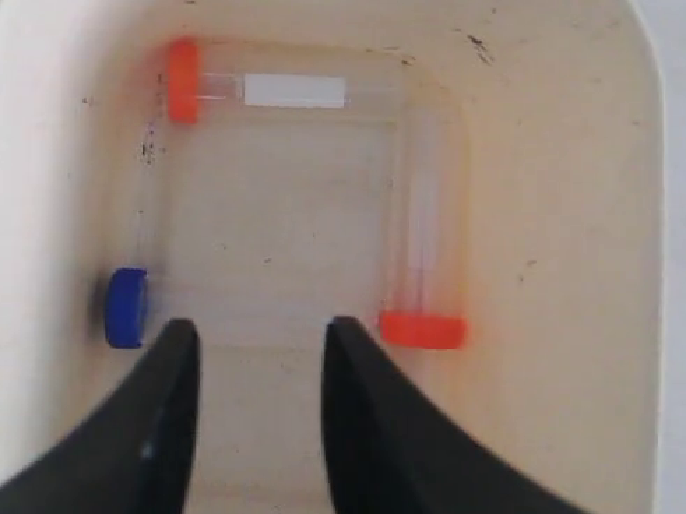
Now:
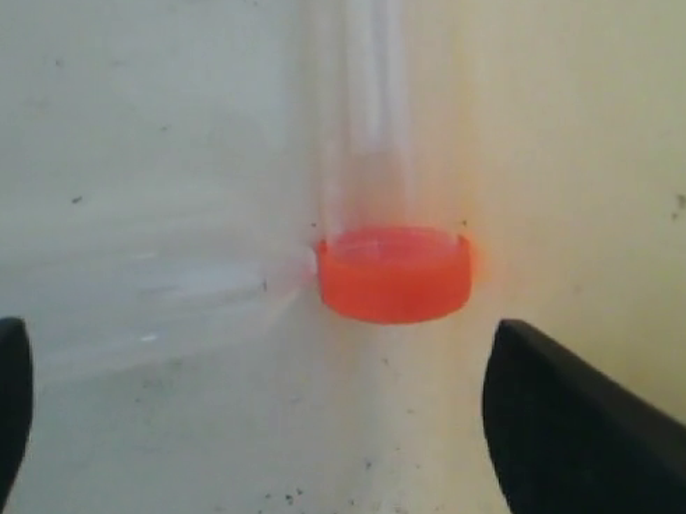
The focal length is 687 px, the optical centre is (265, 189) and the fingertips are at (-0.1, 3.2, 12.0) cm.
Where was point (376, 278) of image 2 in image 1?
[404, 321]
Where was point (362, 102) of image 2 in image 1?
[413, 242]
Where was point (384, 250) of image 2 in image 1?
[415, 313]
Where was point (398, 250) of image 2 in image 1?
[422, 313]
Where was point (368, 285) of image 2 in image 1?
[399, 325]
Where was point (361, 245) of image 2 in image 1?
[401, 309]
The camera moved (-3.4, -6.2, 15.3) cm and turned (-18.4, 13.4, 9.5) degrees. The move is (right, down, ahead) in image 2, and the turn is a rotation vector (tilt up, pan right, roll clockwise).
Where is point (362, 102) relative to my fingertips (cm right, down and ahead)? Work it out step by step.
Same point in image 1: (413, 242)
Lens distortion: small
Without the rotation = (413, 242) rotated by (18.4, -13.4, -9.5) degrees = (240, 7)
Shift in x = 240 - 362 = -122 px
Pixels from centre = 240 - 265 = -25 px
Depth = (focal length × move right - pixels from centre × move ahead) / shift = (687 × (-3.4) - (-25) × 15.3) / (-122) = (-2335.8 - (-382.5)) / (-122) = -1953.3 / (-122) = 16.0 cm
Right of the camera = (x - centre x) × depth / focal length = (362 - 265) × 16.0 / 687 = 2.3 cm
Down from the camera = (y - centre y) × depth / focal length = (102 - 189) × 16.0 / 687 = -2.0 cm
Offset = (right, down, depth) - fingertips = (2.3, -2.0, 16.0) - (-0.1, 3.2, 12.0) = (2.4, -5.2, 4.0) cm
If I closed now, would that point be between the fingertips? no
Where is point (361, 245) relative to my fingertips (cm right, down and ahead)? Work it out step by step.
Same point in image 1: (401, 309)
Lens distortion: small
Without the rotation = (401, 309) rotated by (18.4, -13.4, -9.5) degrees = (237, 76)
Shift in y = 76 - 245 = -169 px
Pixels from centre = 76 - 189 = -113 px
Depth = (focal length × move down - pixels from centre × move ahead) / shift = (687 × (-6.2) - (-113) × 15.3) / (-169) = (-4259.4 - (-1728.9)) / (-169) = -2530.5 / (-169) = 15.0 cm
Right of the camera = (x - centre x) × depth / focal length = (361 - 265) × 15.0 / 687 = 2.1 cm
Down from the camera = (y - centre y) × depth / focal length = (245 - 189) × 15.0 / 687 = 1.2 cm
Offset = (right, down, depth) - fingertips = (2.1, 1.2, 15.0) - (-0.1, 3.2, 12.0) = (2.2, -2.0, 3.0) cm
If I closed now, would that point be between the fingertips? no
